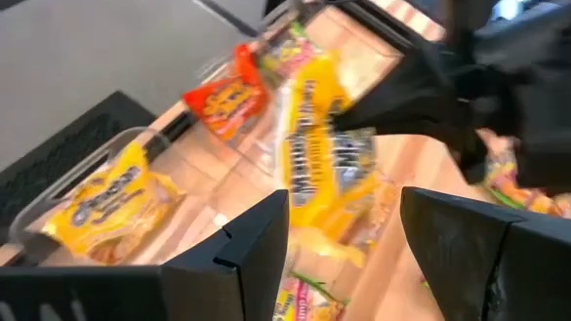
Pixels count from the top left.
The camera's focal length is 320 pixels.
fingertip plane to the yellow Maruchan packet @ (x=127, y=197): 0.222 meters
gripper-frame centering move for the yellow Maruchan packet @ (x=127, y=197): left: 0.227 meters, down: 0.121 meters
